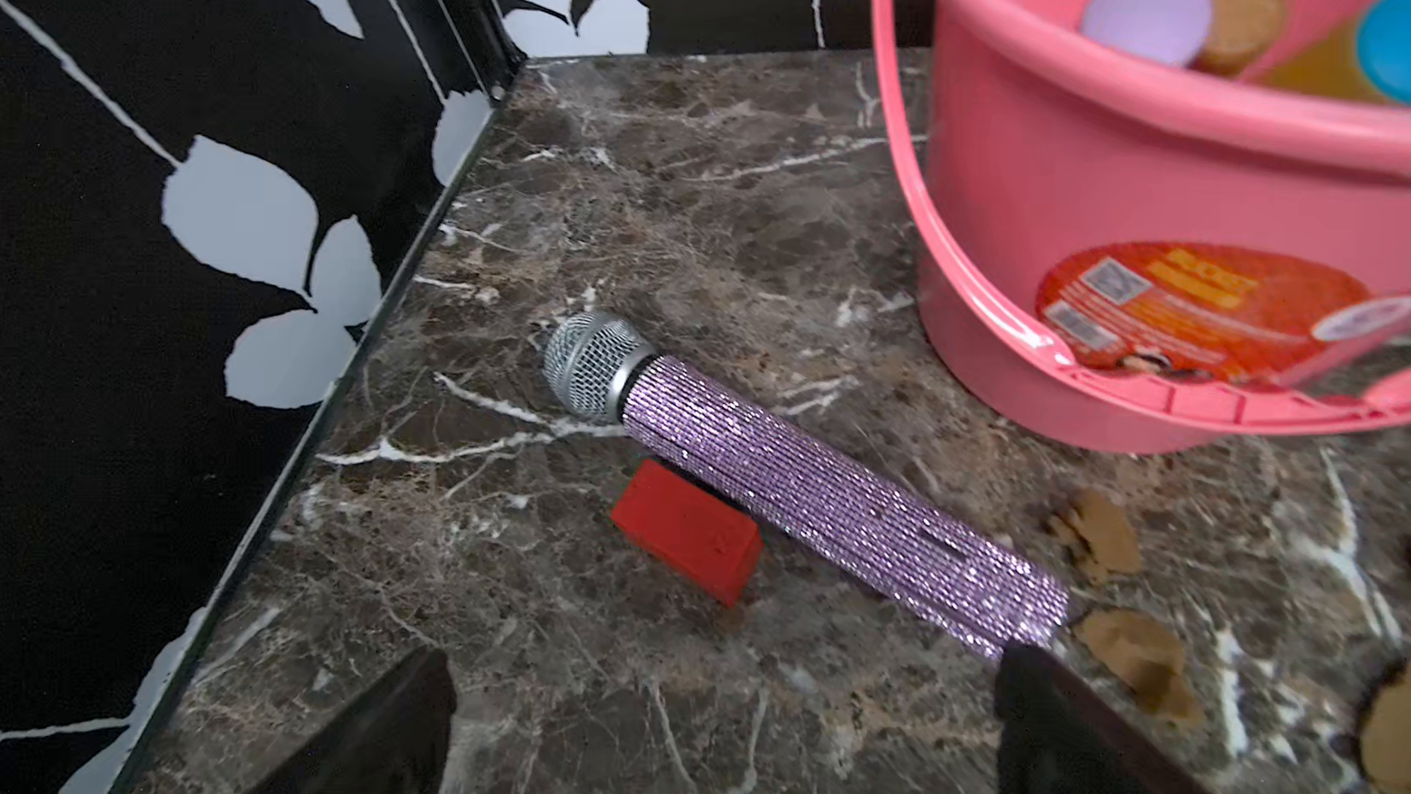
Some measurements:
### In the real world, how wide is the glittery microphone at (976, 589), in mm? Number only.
36

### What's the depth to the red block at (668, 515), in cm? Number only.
23.6

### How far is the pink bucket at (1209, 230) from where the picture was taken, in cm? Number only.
14.2

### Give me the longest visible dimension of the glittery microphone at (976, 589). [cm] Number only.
22.5

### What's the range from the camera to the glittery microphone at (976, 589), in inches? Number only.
7.9

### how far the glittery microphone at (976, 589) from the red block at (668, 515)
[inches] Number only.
4.6

